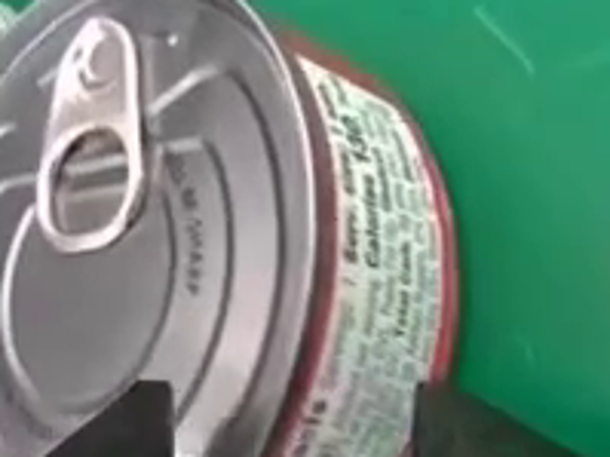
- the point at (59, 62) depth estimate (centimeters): 13
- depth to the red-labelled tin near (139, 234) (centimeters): 12
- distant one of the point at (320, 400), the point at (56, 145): point at (56, 145)
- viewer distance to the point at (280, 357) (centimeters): 10
